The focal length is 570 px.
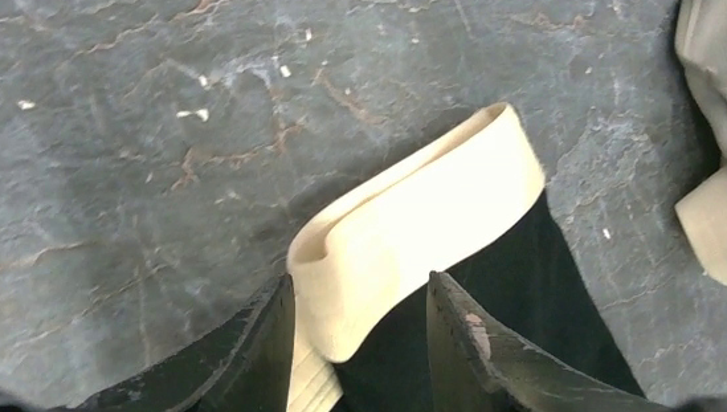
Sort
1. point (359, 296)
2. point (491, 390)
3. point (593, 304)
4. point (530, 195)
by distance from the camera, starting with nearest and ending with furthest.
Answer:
point (491, 390), point (359, 296), point (530, 195), point (593, 304)

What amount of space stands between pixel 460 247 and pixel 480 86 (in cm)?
7.2

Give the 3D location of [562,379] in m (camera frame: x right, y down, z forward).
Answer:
(0.028, 0.024, 0.080)

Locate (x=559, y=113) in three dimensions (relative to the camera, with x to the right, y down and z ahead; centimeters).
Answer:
(8.6, -4.0, 25.0)

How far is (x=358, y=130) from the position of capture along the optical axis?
202 mm

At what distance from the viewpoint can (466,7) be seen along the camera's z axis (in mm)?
228

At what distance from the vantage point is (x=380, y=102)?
8.14 inches

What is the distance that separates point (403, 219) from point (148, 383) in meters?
0.115

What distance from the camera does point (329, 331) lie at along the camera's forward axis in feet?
0.566

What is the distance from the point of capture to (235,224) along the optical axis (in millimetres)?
180

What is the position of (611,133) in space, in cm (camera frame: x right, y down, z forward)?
(11.5, -3.4, 26.6)

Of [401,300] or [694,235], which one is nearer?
[401,300]

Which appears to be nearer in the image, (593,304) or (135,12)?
(135,12)

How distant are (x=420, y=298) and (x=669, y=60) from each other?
0.196m

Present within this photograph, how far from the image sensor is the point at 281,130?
188mm

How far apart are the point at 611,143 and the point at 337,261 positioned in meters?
0.161

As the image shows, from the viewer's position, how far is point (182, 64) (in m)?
0.174

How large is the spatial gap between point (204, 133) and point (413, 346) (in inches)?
3.86

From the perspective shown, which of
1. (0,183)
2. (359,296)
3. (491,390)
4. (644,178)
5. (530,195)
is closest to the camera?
(491,390)

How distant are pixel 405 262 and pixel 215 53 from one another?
0.089 meters

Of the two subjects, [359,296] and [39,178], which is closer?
[39,178]

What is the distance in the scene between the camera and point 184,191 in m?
0.173

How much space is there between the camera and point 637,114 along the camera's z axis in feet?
0.904
